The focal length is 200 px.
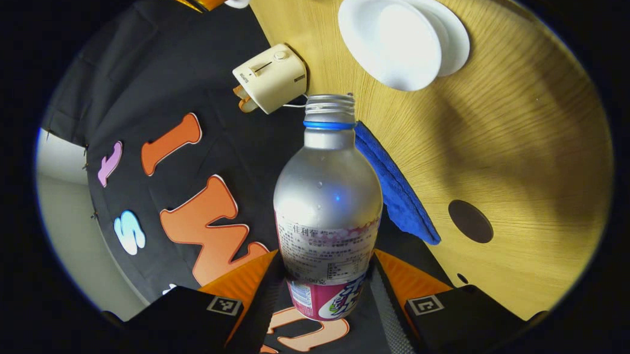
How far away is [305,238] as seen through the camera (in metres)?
0.091

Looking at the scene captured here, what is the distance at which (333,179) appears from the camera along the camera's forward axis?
0.088 meters

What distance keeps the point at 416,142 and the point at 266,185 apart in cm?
39.2

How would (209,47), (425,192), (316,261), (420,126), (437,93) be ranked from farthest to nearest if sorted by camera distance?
(209,47), (425,192), (420,126), (437,93), (316,261)

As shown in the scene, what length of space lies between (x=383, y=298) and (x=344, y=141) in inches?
3.99

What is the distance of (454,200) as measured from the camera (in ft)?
0.707

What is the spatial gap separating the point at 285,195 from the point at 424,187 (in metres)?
0.261

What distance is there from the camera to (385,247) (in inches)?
17.99

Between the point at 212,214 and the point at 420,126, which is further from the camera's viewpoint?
the point at 212,214

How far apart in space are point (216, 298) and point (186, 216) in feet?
1.769

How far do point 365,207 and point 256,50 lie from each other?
72.0cm

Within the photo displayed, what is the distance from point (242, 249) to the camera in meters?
0.448

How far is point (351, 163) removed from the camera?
93 millimetres

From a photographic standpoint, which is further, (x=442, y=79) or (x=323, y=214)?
(x=442, y=79)

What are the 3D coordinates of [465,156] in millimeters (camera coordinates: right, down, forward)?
(154, -23, 153)

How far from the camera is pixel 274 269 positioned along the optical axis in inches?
4.62

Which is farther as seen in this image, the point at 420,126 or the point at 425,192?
the point at 425,192

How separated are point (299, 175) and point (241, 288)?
0.080 metres

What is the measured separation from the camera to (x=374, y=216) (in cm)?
9.4

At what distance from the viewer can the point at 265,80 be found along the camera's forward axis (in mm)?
363

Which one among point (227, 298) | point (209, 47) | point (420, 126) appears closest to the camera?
point (227, 298)

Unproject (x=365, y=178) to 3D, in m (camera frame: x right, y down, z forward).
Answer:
(0.025, 0.001, 0.093)

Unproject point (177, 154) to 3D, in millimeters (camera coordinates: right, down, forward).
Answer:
(-460, -85, 524)
